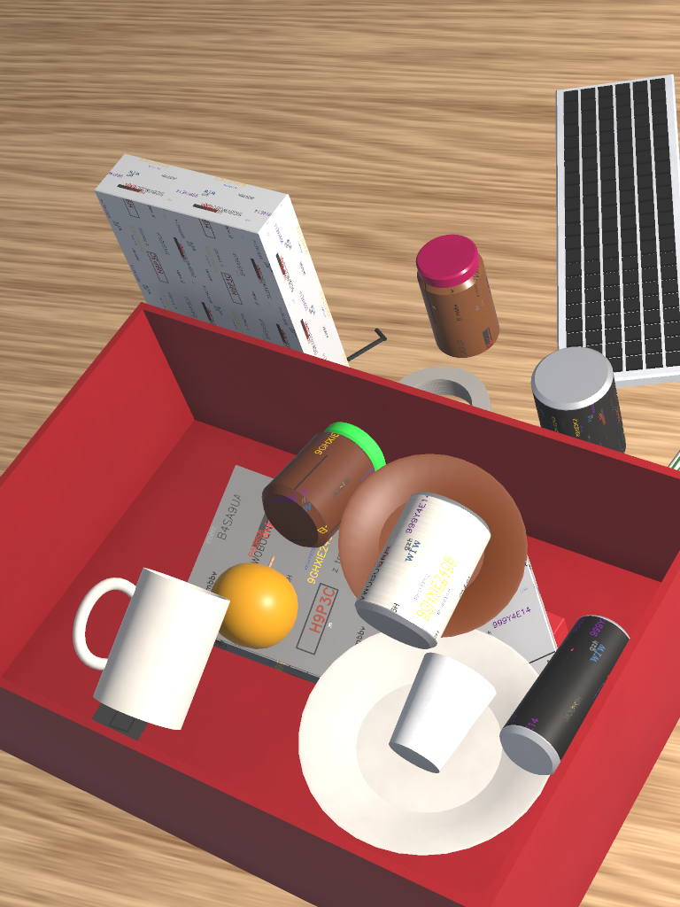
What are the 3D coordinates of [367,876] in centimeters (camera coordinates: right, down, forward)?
(2.1, 31.1, 131.6)

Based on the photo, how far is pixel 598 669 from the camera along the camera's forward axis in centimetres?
140.6

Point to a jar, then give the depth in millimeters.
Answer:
(457, 296), 1718 millimeters

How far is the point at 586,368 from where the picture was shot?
1602 mm

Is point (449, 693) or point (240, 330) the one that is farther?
point (240, 330)

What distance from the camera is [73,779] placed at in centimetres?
156.8

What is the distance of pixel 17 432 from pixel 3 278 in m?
0.241

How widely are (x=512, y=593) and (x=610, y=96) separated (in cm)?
70.2

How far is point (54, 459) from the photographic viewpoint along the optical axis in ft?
5.423

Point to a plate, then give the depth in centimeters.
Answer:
[396, 786], 143.5 centimeters

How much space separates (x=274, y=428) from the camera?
1.743m

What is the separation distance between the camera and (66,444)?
1.662 meters

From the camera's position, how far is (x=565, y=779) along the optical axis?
4.250ft

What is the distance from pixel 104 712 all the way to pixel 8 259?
2.131 feet

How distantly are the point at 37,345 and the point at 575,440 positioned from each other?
717 mm

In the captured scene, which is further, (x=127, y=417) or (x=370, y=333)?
(x=370, y=333)

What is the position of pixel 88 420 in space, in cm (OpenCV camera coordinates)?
(-23.6, -3.1, 167.9)

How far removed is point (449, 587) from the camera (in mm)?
1430

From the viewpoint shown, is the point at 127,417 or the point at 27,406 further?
the point at 27,406
